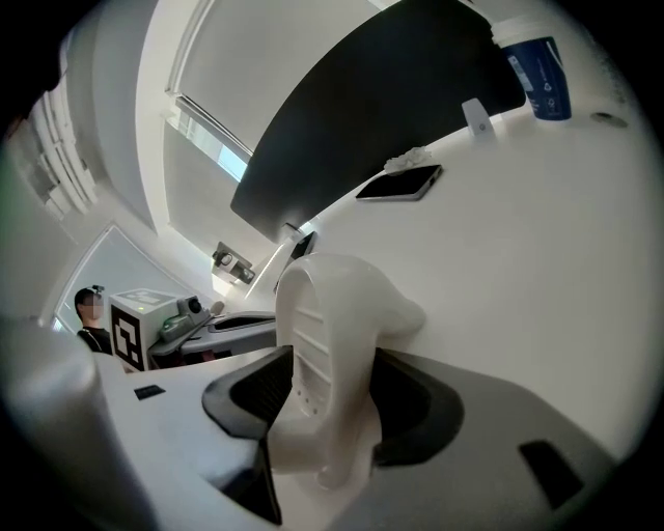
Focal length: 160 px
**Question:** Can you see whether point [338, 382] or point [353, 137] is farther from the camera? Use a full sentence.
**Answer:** Measured from the camera, the farther of point [338, 382] and point [353, 137] is point [353, 137].

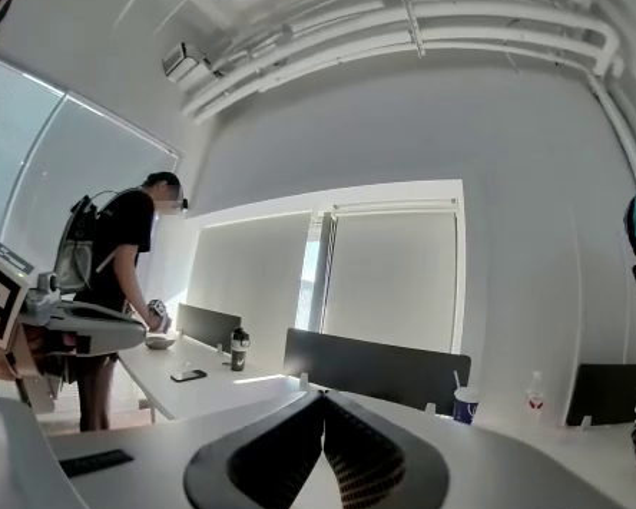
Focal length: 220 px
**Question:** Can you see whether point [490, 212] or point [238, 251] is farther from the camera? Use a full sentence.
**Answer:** Measured from the camera, the farther of point [490, 212] and point [238, 251] is point [238, 251].

